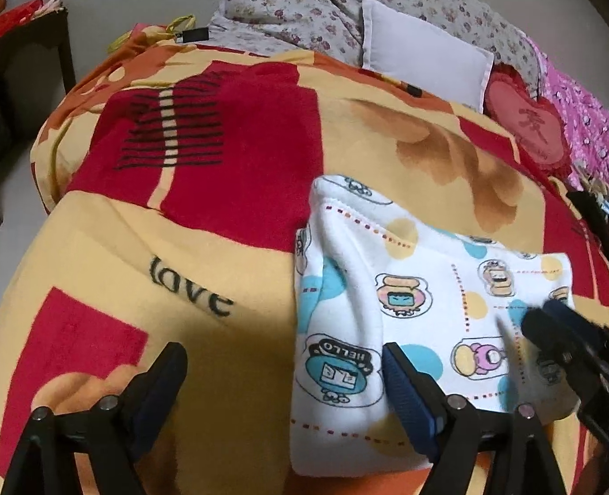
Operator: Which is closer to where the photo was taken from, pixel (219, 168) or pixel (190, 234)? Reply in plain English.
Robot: Pixel (190, 234) is nearer.
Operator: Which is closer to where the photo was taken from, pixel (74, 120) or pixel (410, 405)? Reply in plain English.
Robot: Pixel (410, 405) is nearer.
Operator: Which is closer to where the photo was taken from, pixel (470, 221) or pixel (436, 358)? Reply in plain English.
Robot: Pixel (436, 358) is nearer.
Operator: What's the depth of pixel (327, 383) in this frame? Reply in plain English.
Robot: Estimated at 0.098 m.
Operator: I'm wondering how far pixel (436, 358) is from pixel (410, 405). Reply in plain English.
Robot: Straight line: 0.050 m.
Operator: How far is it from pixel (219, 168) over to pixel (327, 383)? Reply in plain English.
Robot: The distance is about 0.172 m.
